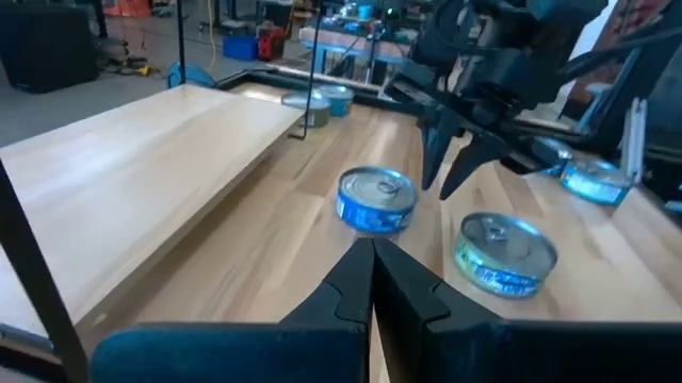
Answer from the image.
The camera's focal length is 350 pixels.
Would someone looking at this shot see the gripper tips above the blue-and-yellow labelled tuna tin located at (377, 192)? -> no
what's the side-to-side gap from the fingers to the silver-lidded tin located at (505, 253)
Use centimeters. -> right 13.1 cm
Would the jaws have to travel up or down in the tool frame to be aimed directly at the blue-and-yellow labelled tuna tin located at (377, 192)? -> down
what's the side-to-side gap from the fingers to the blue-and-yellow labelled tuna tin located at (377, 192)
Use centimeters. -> right 2.4 cm
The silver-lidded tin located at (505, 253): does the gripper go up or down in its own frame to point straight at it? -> down
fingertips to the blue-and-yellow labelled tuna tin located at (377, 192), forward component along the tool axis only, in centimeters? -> approximately 23.5 cm
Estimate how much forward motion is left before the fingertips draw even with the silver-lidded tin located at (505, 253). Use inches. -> approximately 6.7 in
